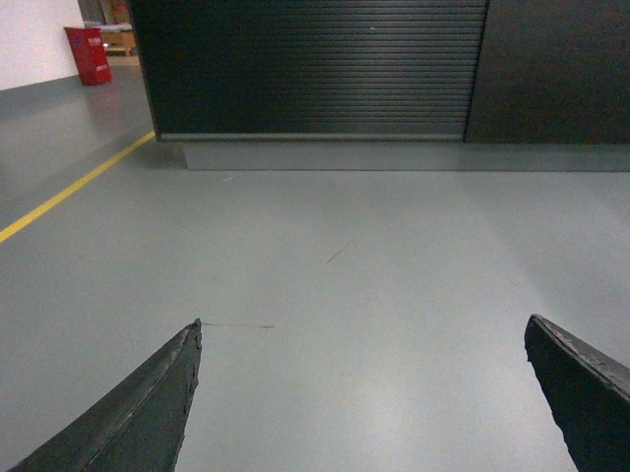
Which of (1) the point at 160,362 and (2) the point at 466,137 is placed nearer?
(1) the point at 160,362

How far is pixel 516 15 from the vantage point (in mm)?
1428

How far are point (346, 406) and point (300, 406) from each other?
0.294ft

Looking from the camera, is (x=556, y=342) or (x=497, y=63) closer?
(x=556, y=342)

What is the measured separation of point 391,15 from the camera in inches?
57.60

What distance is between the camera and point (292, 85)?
161.0cm

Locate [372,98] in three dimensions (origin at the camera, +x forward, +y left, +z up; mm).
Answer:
(1623, -195, 592)

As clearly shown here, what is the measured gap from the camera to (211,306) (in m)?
1.030

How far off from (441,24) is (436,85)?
0.215 meters

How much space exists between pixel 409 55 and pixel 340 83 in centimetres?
28.7

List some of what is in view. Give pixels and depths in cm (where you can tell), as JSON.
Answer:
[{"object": "plain dark panel", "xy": [551, 69]}, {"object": "checkout", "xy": [315, 64], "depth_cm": 156.6}]

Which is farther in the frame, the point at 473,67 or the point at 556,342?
the point at 473,67

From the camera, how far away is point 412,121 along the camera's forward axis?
5.449ft

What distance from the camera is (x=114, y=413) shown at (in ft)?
0.231

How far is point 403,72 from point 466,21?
276 millimetres

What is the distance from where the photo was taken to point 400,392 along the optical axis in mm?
791

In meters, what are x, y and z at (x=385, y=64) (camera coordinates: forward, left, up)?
(1.553, -0.237, 0.702)

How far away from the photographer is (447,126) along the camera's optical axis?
5.451ft
